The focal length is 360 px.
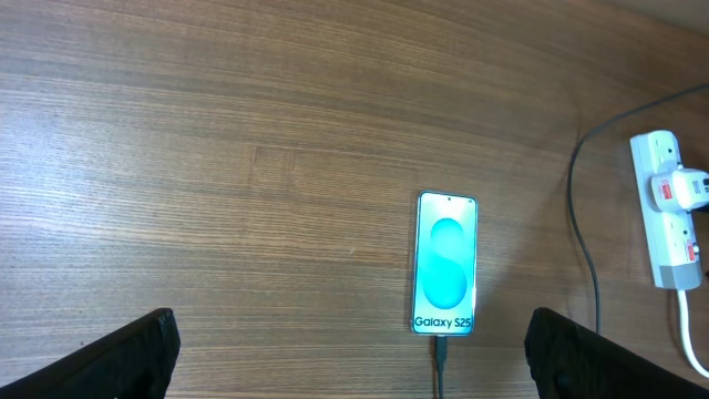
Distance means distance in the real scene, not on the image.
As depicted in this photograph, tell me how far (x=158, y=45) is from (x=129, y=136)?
91 mm

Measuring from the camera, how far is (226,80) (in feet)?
1.129

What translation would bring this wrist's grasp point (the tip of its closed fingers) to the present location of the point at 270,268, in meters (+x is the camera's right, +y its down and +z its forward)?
(-0.078, 0.030, 0.239)

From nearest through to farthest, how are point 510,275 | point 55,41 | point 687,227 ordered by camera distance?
point 55,41
point 510,275
point 687,227

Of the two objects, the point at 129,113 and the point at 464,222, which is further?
the point at 464,222

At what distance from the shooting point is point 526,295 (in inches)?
16.11

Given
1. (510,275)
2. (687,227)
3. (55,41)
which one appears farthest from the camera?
(687,227)

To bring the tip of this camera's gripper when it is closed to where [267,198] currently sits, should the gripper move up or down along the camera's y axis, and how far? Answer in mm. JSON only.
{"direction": "up", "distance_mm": 35}

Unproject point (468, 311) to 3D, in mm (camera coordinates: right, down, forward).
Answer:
(118, 117, 376)

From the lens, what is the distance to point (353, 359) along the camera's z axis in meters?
0.345

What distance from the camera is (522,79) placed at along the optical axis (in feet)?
1.467

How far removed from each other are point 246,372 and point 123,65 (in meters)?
0.296

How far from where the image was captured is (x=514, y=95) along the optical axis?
0.441 meters

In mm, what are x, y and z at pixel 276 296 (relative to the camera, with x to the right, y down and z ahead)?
(-73, 89, 332)

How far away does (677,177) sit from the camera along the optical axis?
0.428 metres

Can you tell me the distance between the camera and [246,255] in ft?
1.079

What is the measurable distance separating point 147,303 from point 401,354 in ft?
0.783

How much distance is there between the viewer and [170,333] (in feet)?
0.300

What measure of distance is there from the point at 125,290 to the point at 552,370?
0.323 metres

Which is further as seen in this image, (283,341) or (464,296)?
(464,296)

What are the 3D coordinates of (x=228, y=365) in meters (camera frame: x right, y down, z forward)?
(-0.111, 0.144, 0.313)

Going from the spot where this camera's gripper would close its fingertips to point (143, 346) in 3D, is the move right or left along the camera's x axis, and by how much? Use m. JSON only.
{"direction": "left", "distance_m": 0.047}

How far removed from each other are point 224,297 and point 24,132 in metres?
0.212

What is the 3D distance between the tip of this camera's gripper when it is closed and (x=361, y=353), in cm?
27.7

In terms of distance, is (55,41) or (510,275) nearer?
(55,41)

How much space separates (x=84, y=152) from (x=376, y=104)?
273mm

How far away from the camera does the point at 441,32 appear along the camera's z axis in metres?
0.422
